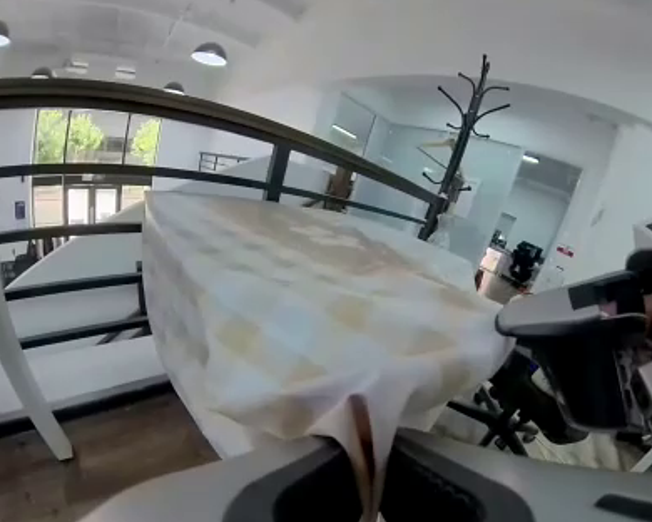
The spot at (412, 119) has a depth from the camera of 4.0 m.
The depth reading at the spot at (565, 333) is 0.1 m.
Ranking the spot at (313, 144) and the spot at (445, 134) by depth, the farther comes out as the spot at (445, 134).
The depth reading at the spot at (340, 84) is 3.2 m.
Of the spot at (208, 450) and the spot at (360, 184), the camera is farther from the spot at (360, 184).
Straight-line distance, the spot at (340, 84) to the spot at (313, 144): 3.0 m.
